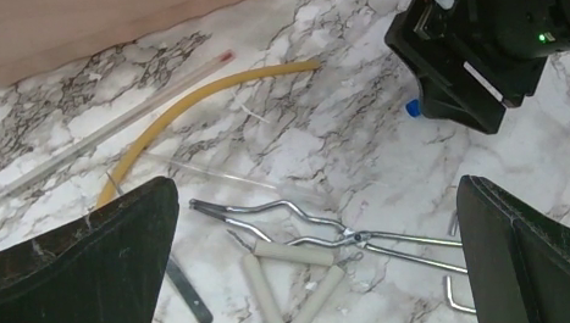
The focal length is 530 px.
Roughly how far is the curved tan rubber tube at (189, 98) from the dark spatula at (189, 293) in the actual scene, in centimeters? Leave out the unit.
14.1
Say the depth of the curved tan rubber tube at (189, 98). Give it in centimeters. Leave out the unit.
40.5
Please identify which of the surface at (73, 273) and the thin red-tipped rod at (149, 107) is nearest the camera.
surface at (73, 273)
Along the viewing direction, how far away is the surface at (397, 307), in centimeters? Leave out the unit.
37.1
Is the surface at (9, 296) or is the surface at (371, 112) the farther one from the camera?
surface at (371, 112)
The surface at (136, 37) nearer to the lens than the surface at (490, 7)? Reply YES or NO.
NO.
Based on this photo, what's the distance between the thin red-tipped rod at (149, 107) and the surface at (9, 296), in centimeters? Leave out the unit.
33.5
